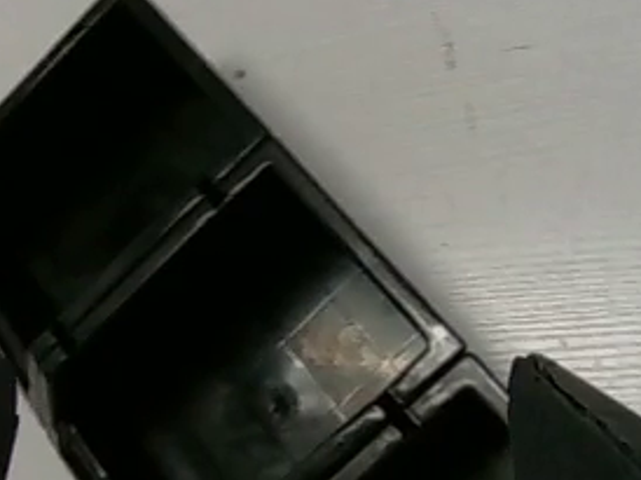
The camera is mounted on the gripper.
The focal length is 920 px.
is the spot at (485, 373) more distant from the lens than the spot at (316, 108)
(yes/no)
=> no
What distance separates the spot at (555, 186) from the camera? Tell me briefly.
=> 40.8 cm.
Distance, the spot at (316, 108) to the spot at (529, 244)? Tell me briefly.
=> Roughly 12.9 cm.
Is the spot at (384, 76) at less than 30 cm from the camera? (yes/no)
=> no
